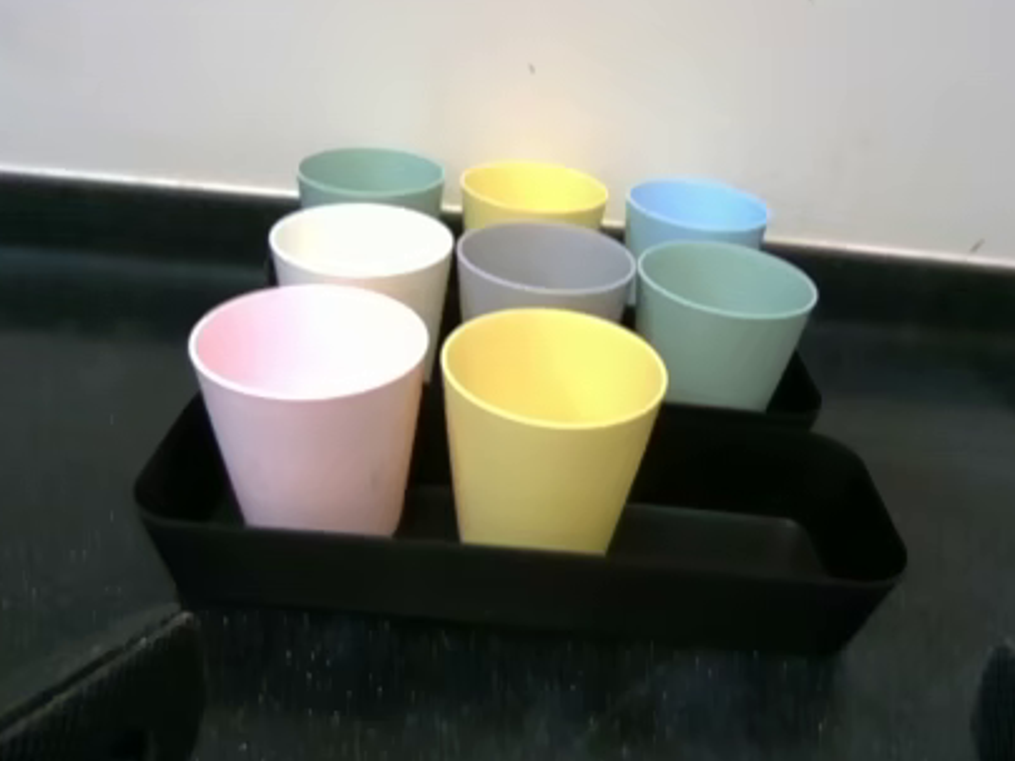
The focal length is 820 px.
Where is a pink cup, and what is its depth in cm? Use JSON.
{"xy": [310, 347], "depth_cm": 29.9}
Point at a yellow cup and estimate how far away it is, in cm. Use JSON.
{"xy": [551, 372], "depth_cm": 30.4}
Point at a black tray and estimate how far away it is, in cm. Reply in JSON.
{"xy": [780, 548], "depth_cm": 33.9}
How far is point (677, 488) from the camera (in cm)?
34.9
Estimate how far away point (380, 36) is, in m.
0.435
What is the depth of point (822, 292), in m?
0.501
